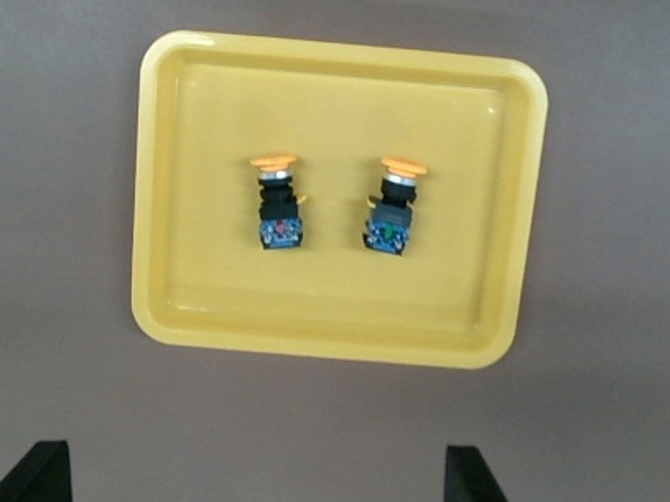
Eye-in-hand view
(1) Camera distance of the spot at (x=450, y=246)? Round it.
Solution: 22 in
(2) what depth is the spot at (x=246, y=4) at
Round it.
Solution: 21 in
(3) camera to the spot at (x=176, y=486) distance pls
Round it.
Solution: 24 in
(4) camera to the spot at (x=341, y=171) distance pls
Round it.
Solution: 22 in
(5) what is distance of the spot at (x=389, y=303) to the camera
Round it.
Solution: 23 in
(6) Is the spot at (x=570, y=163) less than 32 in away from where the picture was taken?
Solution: Yes
